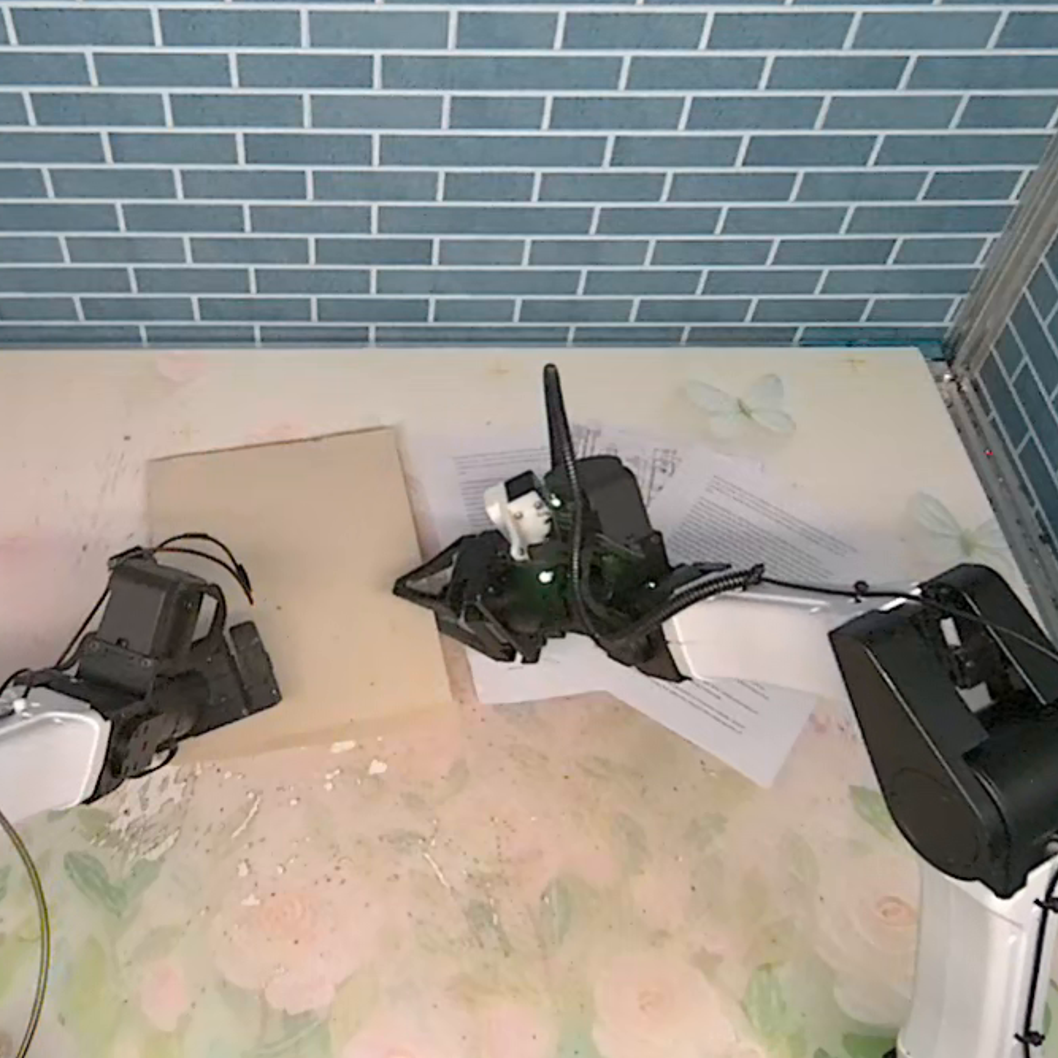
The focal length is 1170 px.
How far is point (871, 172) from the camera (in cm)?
111.5
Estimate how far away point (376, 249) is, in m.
1.19
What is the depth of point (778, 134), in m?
1.08
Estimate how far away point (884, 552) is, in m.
1.09
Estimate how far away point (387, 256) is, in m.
1.19
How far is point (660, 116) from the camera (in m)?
1.06
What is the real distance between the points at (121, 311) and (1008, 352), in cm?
93.5
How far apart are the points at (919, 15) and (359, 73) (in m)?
0.48
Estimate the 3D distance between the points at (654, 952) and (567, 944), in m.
0.06
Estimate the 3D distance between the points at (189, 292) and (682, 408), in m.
0.53
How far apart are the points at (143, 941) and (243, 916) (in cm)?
7.4
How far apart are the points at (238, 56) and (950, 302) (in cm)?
79.4
